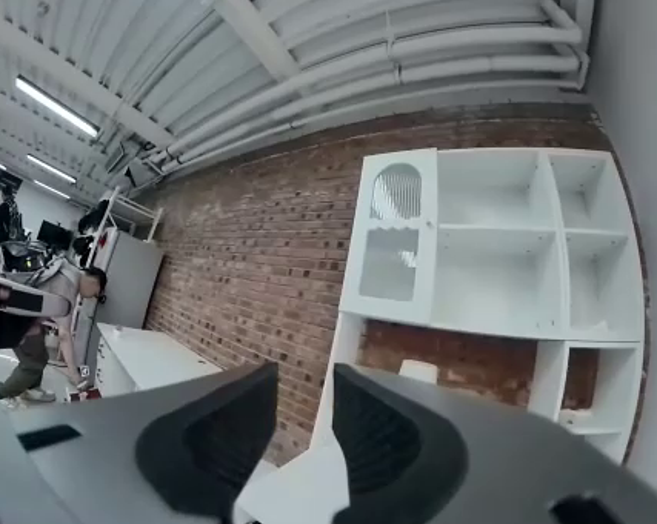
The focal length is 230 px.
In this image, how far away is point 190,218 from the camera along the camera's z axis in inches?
83.34

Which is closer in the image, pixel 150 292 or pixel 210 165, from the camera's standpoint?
pixel 150 292

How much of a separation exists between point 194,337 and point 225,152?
1803 millimetres

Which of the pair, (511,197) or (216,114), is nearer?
(511,197)

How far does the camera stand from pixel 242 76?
151.8 cm

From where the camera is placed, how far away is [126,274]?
170.0 centimetres

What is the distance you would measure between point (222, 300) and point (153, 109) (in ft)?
7.980

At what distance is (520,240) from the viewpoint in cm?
68.1

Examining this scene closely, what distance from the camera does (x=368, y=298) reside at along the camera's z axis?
76.5cm

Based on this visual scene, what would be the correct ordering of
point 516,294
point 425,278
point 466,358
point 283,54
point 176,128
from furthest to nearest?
point 176,128
point 283,54
point 466,358
point 516,294
point 425,278

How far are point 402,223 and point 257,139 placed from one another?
5.151 feet

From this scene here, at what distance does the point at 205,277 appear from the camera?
169.7cm

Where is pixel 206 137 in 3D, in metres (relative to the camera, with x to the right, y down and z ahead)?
(-1.189, -1.235, 1.907)

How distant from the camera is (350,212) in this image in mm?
1286

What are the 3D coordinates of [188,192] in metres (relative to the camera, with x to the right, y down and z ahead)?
(-1.630, -0.804, 2.333)

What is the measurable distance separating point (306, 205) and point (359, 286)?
0.834 metres

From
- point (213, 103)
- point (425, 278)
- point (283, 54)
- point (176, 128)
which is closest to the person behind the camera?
point (425, 278)

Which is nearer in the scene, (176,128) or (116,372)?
(116,372)

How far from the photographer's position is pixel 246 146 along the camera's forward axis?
6.399 feet

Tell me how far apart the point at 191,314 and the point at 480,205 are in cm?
202.3

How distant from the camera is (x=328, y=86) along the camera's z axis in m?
1.374

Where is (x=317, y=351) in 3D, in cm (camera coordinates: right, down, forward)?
(-4.9, 45.0, 112.6)

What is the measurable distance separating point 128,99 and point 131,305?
234.1 cm
